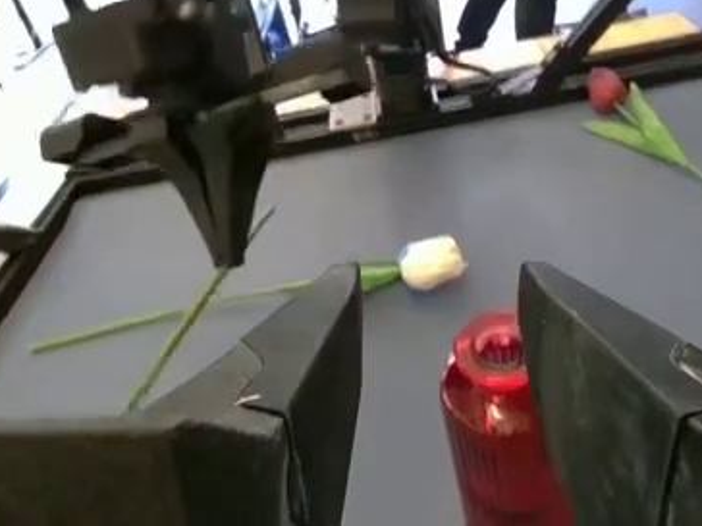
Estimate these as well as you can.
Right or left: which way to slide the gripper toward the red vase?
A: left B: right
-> B
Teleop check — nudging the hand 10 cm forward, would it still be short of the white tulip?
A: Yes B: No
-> A
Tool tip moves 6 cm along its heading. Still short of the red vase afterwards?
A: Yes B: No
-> A
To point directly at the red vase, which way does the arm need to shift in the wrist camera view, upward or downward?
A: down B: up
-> A
